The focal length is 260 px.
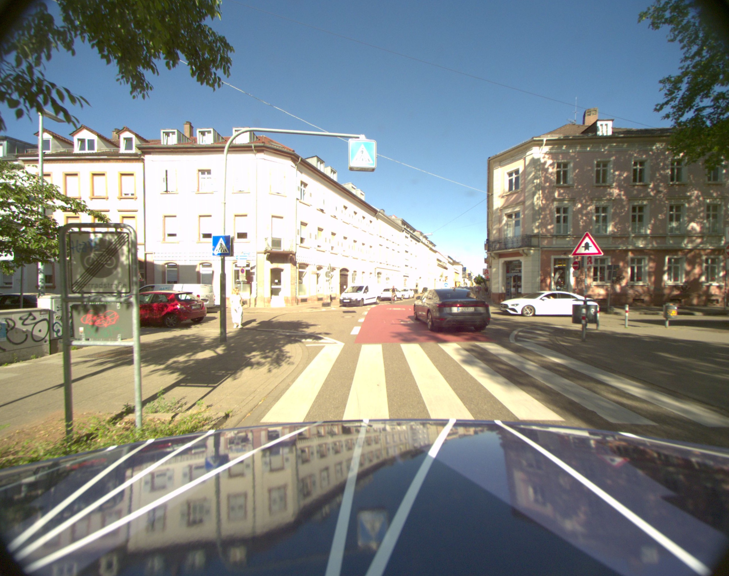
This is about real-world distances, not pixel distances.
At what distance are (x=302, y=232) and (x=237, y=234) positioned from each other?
16.7 feet

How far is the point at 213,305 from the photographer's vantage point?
1691 centimetres

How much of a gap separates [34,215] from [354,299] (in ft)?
53.1

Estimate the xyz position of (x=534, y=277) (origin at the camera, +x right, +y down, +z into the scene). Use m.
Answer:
(12.41, -0.72, 18.69)

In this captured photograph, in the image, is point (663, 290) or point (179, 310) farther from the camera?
point (663, 290)

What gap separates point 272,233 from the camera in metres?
20.0

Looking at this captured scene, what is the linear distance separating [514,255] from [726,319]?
39.9ft

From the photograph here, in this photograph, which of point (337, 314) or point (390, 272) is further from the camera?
point (390, 272)

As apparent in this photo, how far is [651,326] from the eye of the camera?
40.7ft

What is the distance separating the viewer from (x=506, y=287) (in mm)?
21048

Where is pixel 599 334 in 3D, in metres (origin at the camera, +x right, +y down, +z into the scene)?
(8.19, 1.63, 8.90)

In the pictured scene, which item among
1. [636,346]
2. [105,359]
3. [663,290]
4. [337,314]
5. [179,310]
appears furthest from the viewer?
[663,290]

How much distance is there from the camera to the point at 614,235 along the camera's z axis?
1845 centimetres

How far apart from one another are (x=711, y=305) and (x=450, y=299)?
24241 mm

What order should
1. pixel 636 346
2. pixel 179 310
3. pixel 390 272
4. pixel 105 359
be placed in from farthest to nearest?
pixel 390 272
pixel 179 310
pixel 636 346
pixel 105 359

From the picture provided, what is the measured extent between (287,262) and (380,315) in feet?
31.2

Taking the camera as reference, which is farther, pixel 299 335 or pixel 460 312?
pixel 299 335

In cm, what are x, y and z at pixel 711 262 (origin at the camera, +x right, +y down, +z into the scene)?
(2486, -183, 1825)

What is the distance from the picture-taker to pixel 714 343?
7.77 m

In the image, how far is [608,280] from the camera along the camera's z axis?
18691mm

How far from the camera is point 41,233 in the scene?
5.64 meters

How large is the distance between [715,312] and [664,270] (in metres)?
3.86

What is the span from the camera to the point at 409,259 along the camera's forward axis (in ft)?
166
